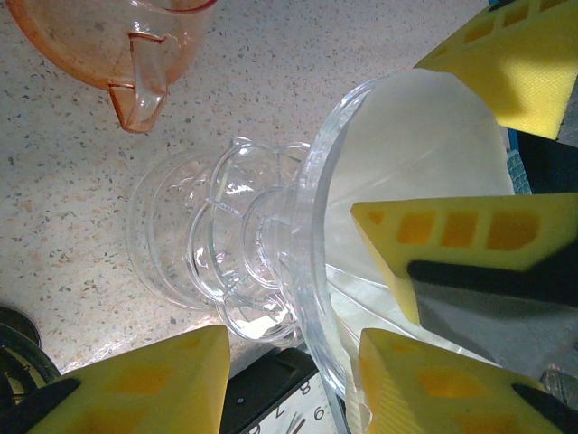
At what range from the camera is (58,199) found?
0.20 meters

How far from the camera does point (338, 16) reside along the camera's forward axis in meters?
0.34

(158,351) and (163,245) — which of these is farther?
(163,245)

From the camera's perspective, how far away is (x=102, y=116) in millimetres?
211

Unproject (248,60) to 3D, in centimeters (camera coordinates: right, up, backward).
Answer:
(-3.1, 12.3, -27.5)

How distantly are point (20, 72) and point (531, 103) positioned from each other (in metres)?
0.24

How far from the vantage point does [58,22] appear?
0.649 ft

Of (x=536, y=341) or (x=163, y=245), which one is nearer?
(x=536, y=341)

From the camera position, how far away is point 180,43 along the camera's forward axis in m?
0.18

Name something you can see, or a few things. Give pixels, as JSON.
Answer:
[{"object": "glass dripper", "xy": [212, 261]}]

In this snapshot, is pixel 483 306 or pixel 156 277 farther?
pixel 156 277

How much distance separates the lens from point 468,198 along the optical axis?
0.09 m

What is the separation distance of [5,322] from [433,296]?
20.7 cm

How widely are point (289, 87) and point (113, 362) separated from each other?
0.889 ft

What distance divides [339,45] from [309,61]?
0.05 m

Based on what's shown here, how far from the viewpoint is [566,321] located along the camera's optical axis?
0.216 ft

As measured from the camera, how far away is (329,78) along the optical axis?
32.8 centimetres

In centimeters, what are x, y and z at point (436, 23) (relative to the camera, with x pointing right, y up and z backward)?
(19.0, 24.8, -44.7)
